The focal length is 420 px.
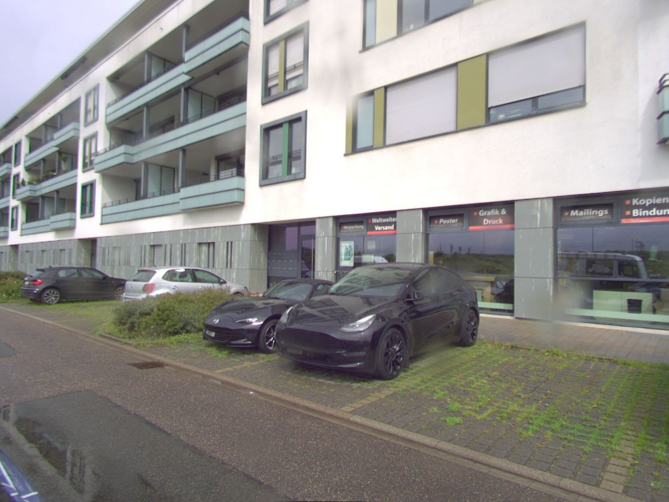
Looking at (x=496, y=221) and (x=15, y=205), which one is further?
(x=15, y=205)

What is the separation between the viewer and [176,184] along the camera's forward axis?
2740 cm

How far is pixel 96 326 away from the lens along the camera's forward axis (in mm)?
10089

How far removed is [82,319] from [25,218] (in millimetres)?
42321

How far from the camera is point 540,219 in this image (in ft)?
35.3

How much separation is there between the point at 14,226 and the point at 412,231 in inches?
1949

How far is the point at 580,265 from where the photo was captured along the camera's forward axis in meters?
12.2

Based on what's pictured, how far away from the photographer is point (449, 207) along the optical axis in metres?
12.6

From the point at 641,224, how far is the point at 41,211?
4682cm

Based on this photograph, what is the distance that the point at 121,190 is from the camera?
30.8m

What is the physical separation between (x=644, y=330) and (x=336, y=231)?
371 inches

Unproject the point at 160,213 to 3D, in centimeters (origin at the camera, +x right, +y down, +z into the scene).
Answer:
(-1010, -214, 2405)

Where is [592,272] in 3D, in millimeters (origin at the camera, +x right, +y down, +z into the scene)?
(6232, 519, 10207)

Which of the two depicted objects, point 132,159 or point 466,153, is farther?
point 132,159

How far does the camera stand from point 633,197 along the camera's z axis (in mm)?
9706

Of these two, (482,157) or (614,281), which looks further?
(482,157)

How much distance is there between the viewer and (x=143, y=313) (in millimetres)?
8657

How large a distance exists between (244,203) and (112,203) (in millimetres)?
16885

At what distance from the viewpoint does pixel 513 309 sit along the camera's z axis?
11310 millimetres

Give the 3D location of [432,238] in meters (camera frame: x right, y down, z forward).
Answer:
(3.06, -0.40, 13.15)

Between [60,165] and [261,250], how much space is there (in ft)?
96.8

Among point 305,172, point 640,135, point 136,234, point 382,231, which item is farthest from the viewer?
point 136,234

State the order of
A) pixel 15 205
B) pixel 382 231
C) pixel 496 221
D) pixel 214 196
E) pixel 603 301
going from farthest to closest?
pixel 15 205
pixel 214 196
pixel 382 231
pixel 496 221
pixel 603 301
